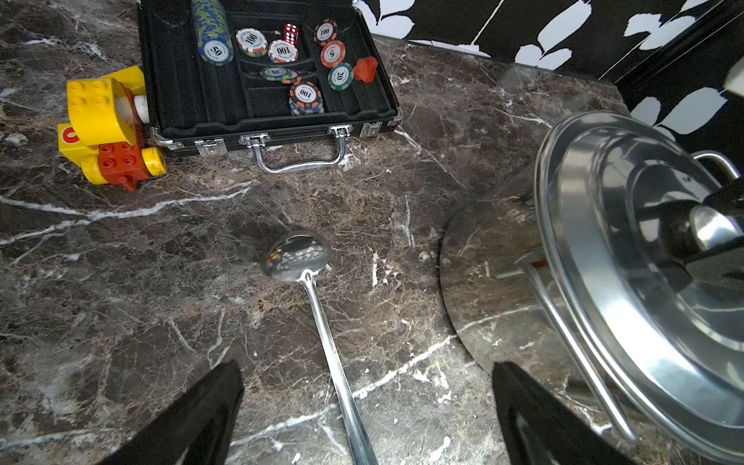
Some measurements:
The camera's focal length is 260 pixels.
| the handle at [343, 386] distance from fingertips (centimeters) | 18.8 |
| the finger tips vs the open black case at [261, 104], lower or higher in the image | lower |
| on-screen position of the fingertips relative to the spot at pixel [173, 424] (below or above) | above |
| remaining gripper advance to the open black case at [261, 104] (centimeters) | 30.5 |
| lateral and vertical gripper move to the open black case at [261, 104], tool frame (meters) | left 0.134, then up 0.066 |
